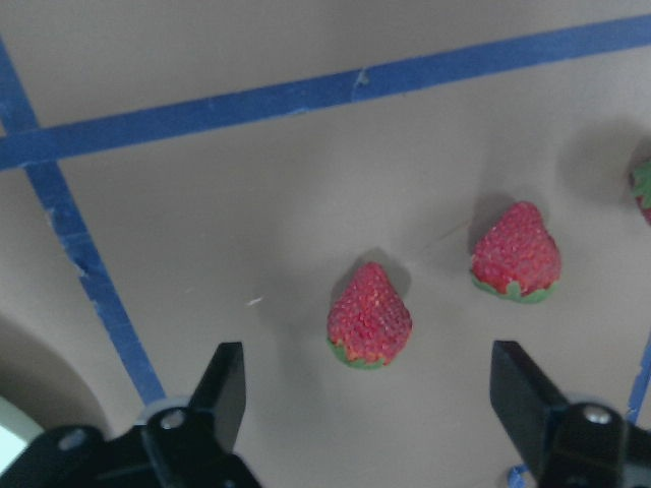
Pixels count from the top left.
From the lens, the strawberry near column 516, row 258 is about 16 cm away.
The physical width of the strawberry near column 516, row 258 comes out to 3 cm.
